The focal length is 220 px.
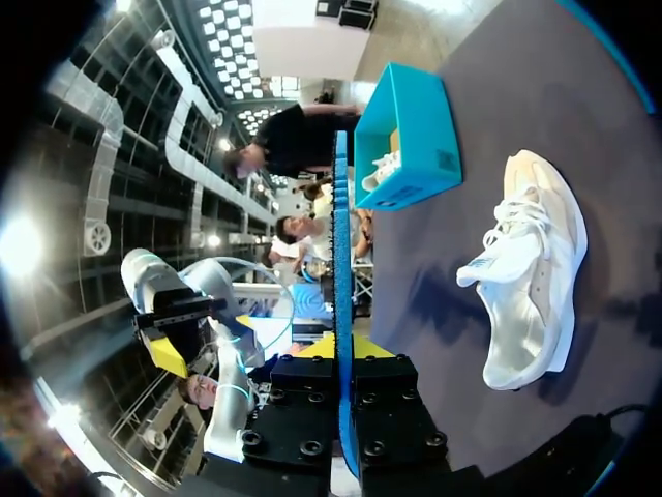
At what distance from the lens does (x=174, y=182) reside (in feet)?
13.84

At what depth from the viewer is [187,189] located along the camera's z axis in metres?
4.84

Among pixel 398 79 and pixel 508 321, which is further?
pixel 398 79

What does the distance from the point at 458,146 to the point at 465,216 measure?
154mm

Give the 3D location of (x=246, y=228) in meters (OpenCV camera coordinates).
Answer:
(-3.637, -0.969, 7.393)

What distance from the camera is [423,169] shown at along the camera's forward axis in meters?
0.35

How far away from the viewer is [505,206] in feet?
0.62

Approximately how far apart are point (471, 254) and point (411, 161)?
0.20m

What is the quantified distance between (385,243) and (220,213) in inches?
293.67

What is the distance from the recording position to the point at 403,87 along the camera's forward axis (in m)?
0.35

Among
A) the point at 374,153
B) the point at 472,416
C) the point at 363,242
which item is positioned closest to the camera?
the point at 472,416

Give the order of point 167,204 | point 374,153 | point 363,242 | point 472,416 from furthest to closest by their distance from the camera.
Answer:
point 167,204, point 363,242, point 374,153, point 472,416

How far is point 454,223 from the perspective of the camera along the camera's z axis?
1.354 feet

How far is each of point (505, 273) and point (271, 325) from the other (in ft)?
6.46

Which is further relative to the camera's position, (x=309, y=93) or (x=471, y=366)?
(x=309, y=93)

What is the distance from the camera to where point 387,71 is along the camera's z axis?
376 mm

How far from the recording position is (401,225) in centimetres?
67.1

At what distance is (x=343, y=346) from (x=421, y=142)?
0.39 meters

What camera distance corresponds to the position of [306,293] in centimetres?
309.0

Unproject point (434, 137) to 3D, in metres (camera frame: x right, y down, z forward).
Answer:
(0.176, -0.231, 0.359)

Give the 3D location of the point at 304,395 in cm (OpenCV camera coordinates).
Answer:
(-1.5, 5.3, 6.9)

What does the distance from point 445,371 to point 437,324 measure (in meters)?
0.12
